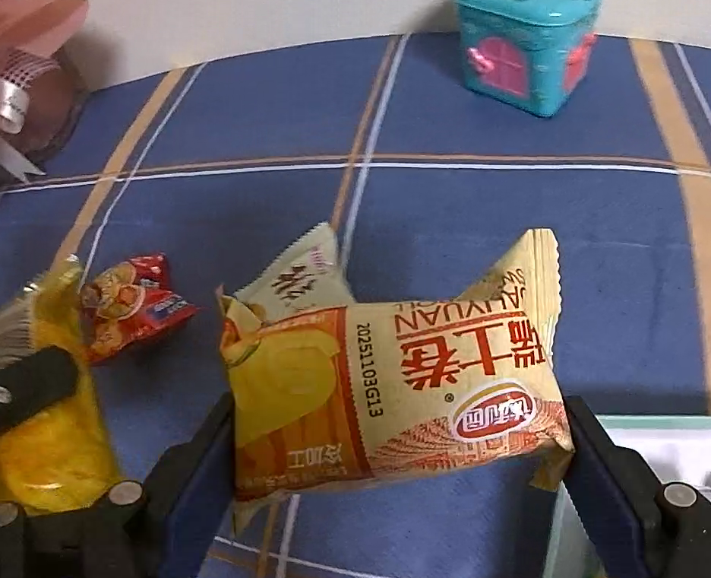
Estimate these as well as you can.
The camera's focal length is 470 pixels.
Operator: farther from camera: the point at (366, 497) than the point at (652, 77)?
Robot: No
Operator: farther from camera: the point at (543, 494) than the point at (409, 354)?
Robot: Yes
Operator: farther from camera: the point at (361, 563) than the point at (103, 286)?
Robot: No
Operator: Range to the point at (696, 443)? Roughly is fine.
Robot: Roughly 6 inches
Operator: What's the straight distance from the point at (366, 497) over to the point at (696, 443)? Roughly is fine.
Robot: Roughly 6 inches
